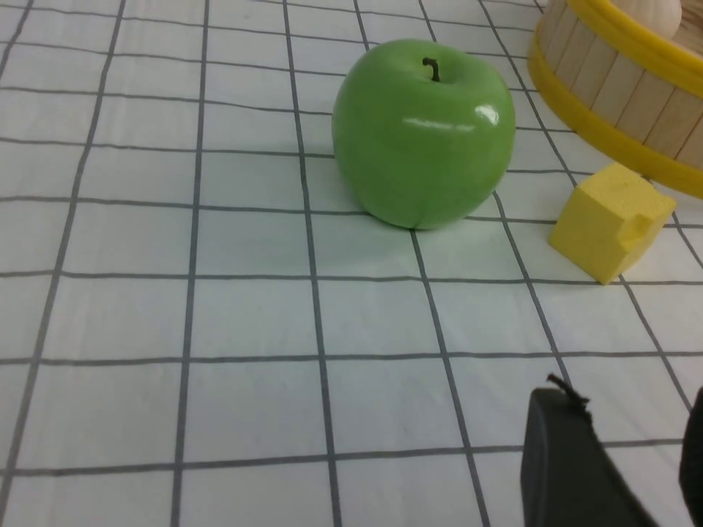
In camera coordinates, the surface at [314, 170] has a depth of 32.5 cm.
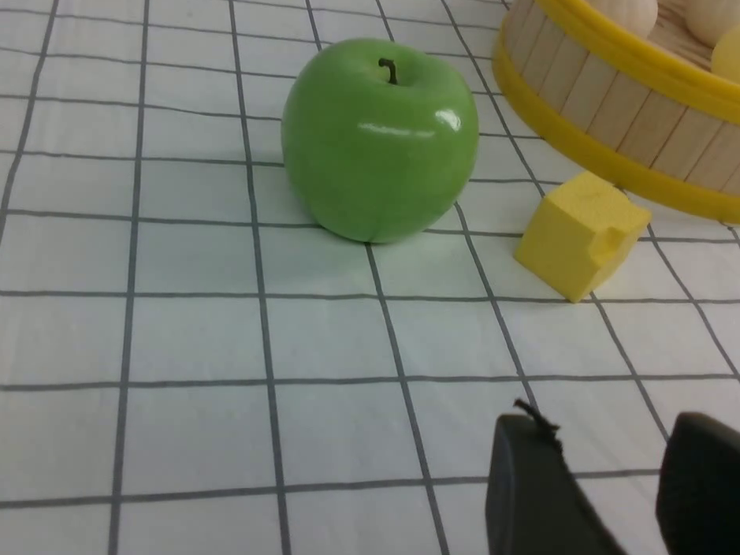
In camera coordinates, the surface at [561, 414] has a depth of 26.9 cm.
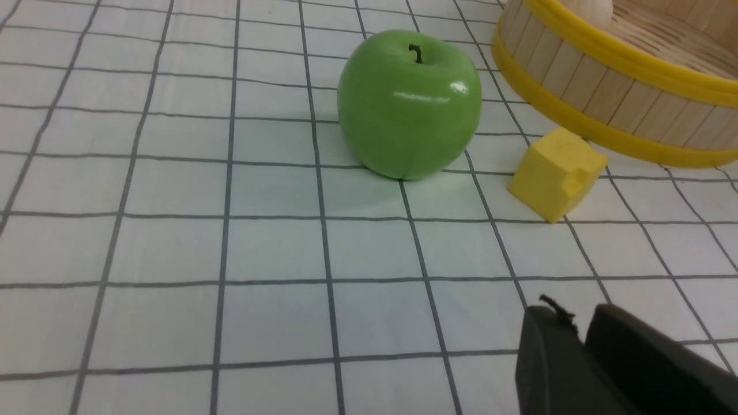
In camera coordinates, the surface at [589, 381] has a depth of 8.7 cm.
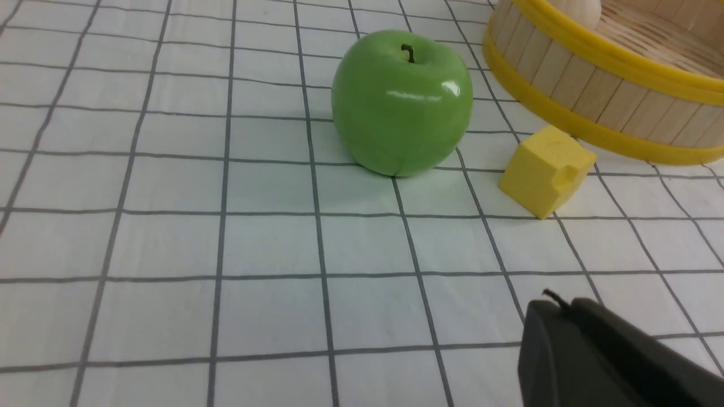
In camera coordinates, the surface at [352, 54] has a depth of 27.7 cm.
